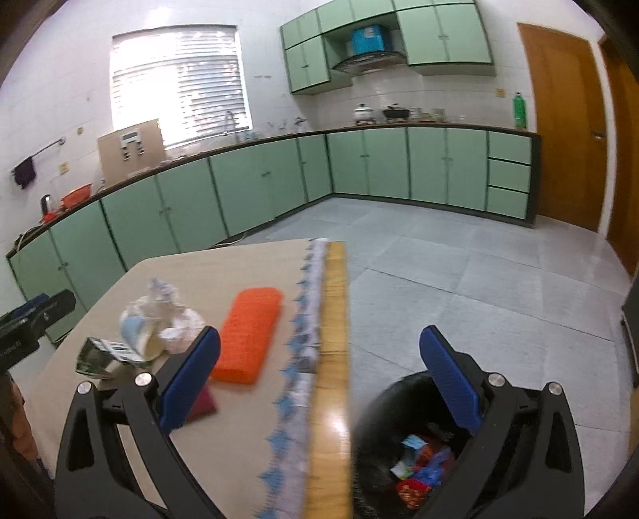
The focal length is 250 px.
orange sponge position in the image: (x=249, y=335)
